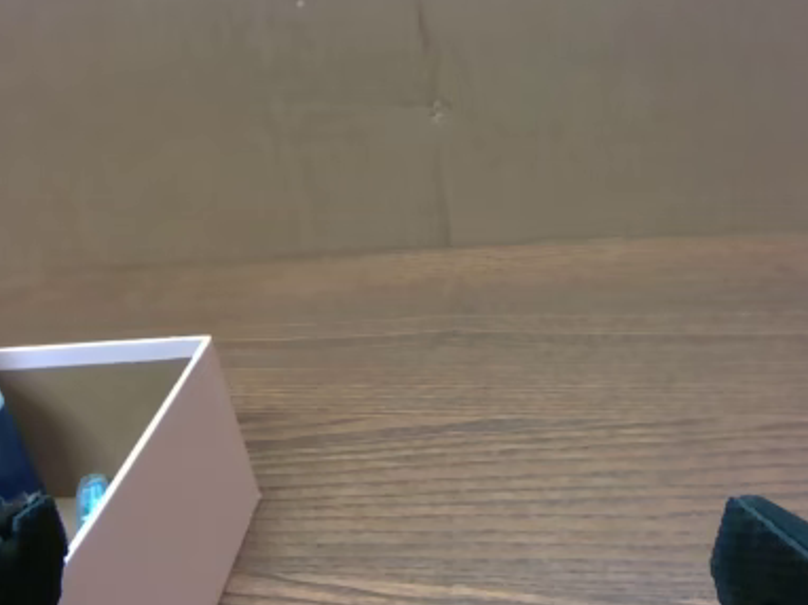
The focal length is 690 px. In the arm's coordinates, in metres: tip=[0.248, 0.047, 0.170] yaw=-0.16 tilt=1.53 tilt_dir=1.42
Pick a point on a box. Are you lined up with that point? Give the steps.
Box: at (119, 405)
Going straight down, the gripper lands: below the image
Error right in the image ≈ -0.157 m
Error up in the image ≈ 0.222 m
Image right, in the arm's axes = (cos(yaw), sin(yaw)) = (cos(-0.16), sin(-0.16)) = (0.987, -0.159)
Image up, in the arm's axes = (-sin(yaw), cos(yaw)) = (0.159, 0.987)
Move = error right × image right + error up × image up = -0.157 × (0.987, -0.159) + 0.222 × (0.159, 0.987) = (-0.120, 0.244) m
Goal = tip + move = (0.248, 0.047) + (-0.120, 0.244) = (0.128, 0.291) m
Length of the move = √((-0.120)² + 0.244²) = 0.272 m
Lined up (within 0.02 m)? 0.272 ≥ 0.02, so no
